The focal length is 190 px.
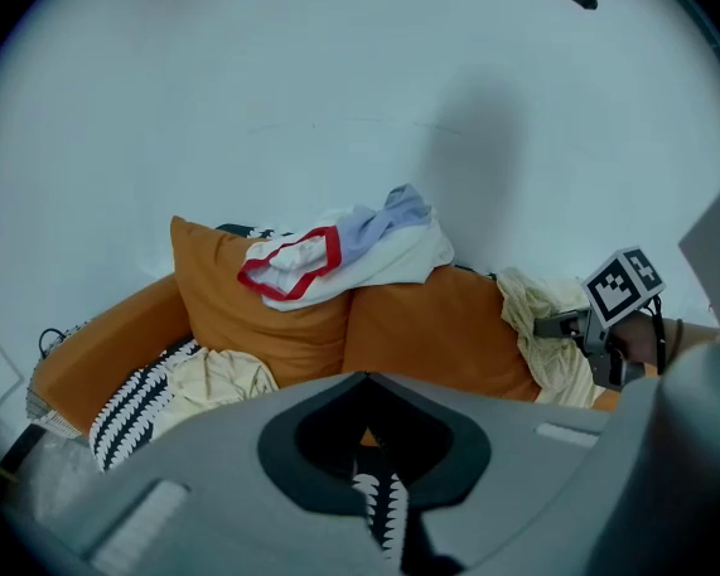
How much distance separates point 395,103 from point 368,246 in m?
0.34

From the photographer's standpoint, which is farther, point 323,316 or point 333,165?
point 333,165

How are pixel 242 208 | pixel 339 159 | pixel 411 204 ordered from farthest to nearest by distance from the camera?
pixel 242 208 > pixel 339 159 > pixel 411 204

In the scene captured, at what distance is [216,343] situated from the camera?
1.273 feet

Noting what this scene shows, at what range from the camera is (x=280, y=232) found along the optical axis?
1.644 feet

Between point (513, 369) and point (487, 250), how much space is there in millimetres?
271

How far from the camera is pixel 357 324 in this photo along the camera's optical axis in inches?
10.81

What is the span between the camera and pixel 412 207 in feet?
0.96

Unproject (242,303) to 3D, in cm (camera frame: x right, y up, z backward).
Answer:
(-21.7, -2.9, -32.3)

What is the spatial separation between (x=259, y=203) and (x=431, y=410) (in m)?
0.60

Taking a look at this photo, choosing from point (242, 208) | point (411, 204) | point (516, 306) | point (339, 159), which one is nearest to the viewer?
point (516, 306)

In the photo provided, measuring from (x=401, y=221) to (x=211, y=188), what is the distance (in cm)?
65.6

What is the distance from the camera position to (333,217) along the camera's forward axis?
0.891ft

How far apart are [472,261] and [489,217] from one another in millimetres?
110

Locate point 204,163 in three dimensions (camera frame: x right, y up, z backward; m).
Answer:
(-0.526, 0.413, -0.465)

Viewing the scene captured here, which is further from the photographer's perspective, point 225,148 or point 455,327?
point 225,148

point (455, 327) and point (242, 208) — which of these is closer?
point (455, 327)

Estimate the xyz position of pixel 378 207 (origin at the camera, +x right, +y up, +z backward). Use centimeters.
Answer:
(4.3, 18.6, -41.4)

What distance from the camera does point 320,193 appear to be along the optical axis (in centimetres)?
43.4

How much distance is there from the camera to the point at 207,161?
461 mm

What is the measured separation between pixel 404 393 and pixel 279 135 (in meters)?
0.58

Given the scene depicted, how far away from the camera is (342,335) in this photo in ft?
1.00

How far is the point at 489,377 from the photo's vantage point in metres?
0.24
